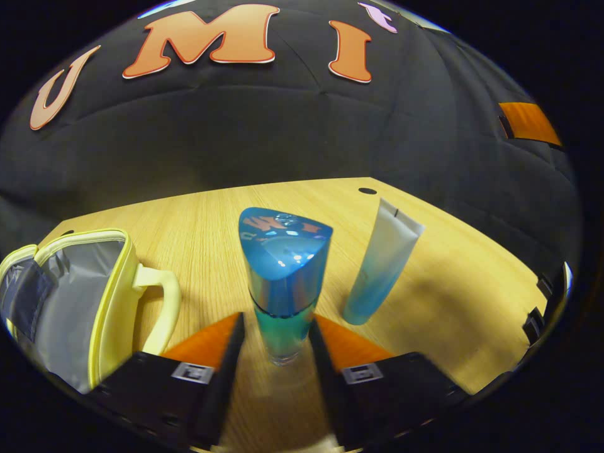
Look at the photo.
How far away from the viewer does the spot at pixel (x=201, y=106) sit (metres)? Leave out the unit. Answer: 0.349
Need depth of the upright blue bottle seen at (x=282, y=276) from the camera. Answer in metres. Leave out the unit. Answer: 0.064
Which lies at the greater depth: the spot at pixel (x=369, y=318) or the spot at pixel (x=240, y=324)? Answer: spot at pixel (x=369, y=318)
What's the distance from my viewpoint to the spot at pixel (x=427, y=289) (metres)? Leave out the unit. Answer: 0.232
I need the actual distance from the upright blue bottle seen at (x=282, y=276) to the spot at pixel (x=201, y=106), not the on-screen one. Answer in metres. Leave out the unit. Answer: 0.494
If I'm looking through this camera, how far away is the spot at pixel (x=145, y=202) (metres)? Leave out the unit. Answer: 0.436
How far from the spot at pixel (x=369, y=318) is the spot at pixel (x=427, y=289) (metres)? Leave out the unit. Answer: 0.110
